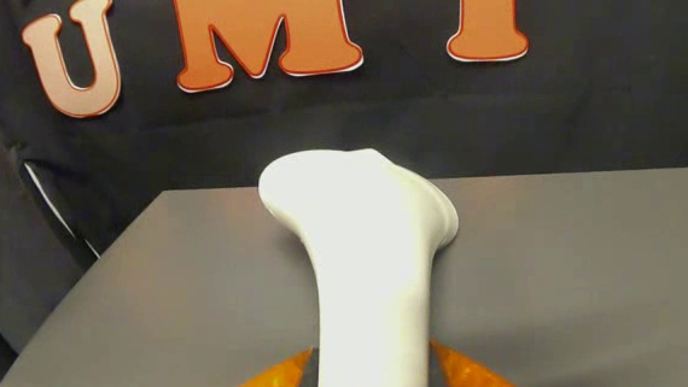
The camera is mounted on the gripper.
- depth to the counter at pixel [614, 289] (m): 0.14
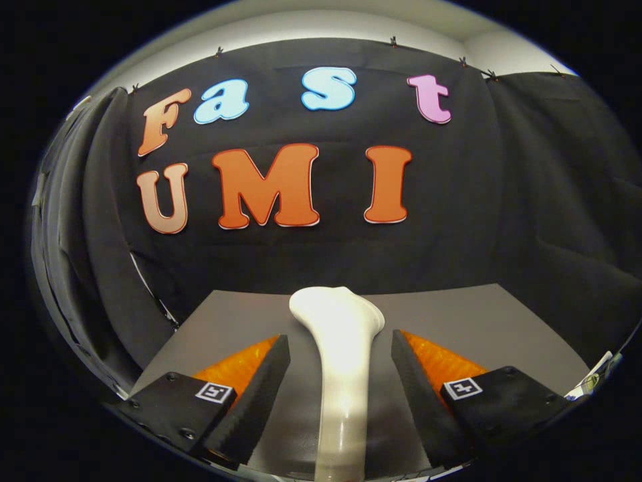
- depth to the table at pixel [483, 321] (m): 0.19
